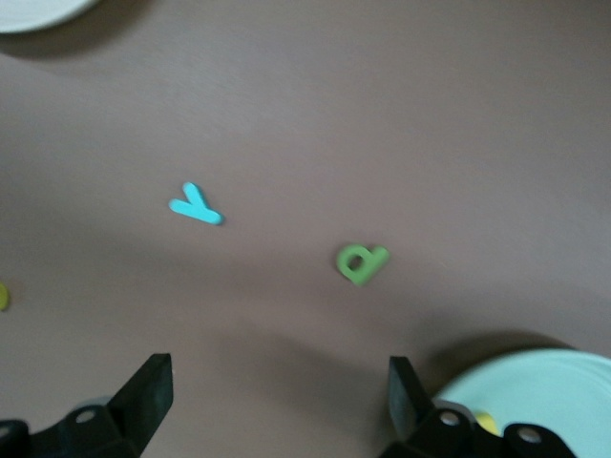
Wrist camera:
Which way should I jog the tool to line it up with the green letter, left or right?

right

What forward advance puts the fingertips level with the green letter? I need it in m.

0.098

